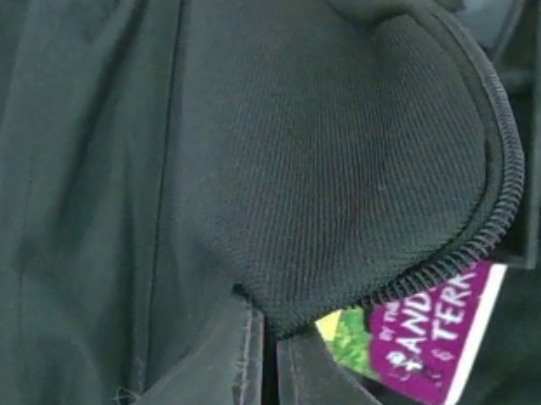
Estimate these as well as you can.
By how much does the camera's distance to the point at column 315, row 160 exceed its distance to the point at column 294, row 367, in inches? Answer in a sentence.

Depth difference is 1.5 in.

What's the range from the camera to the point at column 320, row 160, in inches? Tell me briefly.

5.6 in or so.

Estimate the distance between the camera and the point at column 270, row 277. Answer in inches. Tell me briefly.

About 5.1 in from the camera.

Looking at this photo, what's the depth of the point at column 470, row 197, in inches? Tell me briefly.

About 5.5 in from the camera.

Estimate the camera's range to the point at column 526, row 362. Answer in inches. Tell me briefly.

Roughly 13.9 in from the viewpoint.

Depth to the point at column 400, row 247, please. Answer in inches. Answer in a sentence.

I'd estimate 5.3 in.

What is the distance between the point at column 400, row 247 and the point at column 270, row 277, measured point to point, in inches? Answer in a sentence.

My estimate is 1.0 in.

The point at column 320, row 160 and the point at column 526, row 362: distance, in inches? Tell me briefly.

Roughly 10.0 in in a straight line.

